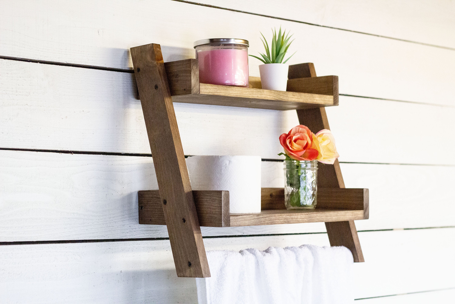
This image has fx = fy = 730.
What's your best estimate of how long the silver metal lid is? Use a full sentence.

The overall length of the silver metal lid works out to 0.09m.

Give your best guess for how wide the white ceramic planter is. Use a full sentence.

The breadth of the white ceramic planter is about 0.06m.

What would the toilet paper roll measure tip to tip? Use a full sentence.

The estimated length of the toilet paper roll is 0.14m.

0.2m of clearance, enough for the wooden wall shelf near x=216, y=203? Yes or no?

no

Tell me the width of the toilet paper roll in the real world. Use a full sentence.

A grasp on the toilet paper roll requires a jaw opening of about 0.10m.

